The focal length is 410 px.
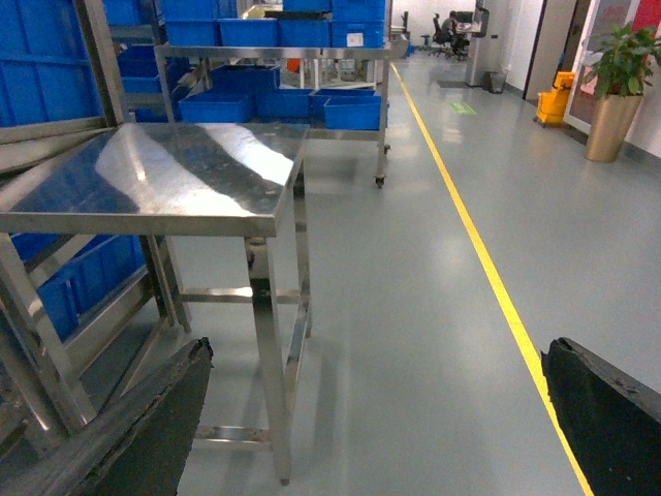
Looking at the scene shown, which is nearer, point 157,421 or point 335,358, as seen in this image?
point 157,421

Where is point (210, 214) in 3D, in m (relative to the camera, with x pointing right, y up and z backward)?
(-0.203, 0.068, -0.668)

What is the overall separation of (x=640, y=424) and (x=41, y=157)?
1119 millimetres

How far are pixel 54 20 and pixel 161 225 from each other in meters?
0.763

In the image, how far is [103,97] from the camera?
1.152 m

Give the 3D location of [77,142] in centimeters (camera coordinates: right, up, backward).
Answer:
(-64.5, 28.7, -103.2)

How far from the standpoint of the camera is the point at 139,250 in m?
1.556

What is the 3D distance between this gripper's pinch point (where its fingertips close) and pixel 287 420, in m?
0.957

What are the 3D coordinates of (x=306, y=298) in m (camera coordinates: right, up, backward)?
(-0.107, -0.144, -1.454)

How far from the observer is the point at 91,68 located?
1114 mm

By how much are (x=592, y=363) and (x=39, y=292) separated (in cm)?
124.3

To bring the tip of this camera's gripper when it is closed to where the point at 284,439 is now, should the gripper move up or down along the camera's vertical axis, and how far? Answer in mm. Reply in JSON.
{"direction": "down", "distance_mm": 412}

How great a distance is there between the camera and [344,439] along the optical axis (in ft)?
3.949

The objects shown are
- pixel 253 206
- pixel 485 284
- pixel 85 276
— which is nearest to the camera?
pixel 253 206

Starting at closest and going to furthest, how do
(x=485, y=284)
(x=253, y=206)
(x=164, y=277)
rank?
(x=253, y=206) < (x=164, y=277) < (x=485, y=284)

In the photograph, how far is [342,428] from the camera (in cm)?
123.6

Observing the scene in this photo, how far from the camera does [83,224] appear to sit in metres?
0.682

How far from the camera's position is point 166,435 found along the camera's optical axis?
3.09 inches

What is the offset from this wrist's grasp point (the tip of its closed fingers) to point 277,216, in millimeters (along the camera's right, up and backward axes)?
(-106, 89, -580)

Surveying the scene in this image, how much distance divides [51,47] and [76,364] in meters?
0.815

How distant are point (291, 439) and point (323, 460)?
0.375 feet

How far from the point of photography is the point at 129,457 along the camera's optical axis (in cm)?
6.7

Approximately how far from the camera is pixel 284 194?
0.750 m

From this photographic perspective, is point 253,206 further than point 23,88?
No

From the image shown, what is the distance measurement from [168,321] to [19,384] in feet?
2.416

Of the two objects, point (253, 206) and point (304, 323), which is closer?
point (253, 206)

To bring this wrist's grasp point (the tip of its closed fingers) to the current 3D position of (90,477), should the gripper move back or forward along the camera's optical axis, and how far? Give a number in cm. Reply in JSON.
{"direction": "back", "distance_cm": 4.2}
